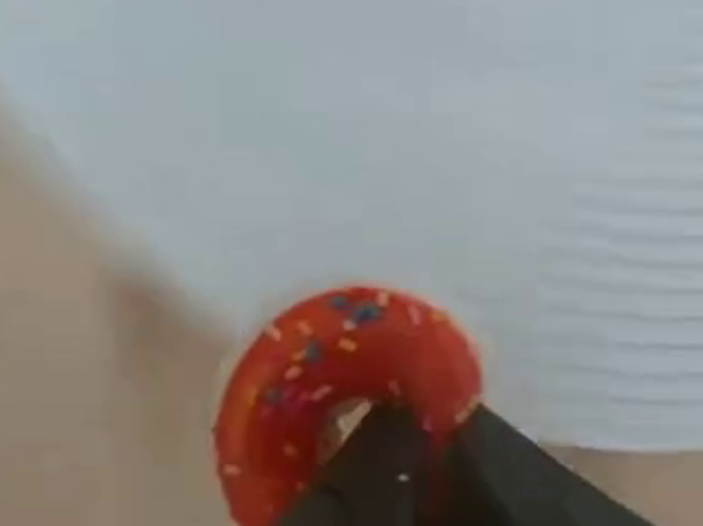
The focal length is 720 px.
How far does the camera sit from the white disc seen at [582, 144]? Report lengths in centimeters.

14.7 centimeters

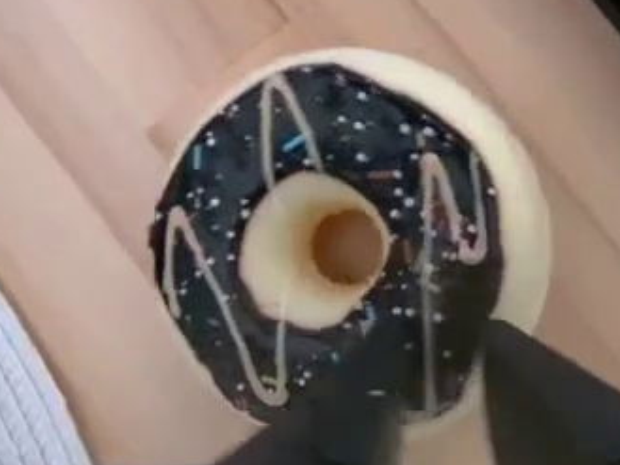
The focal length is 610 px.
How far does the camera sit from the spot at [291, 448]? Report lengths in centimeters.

6.1 centimeters

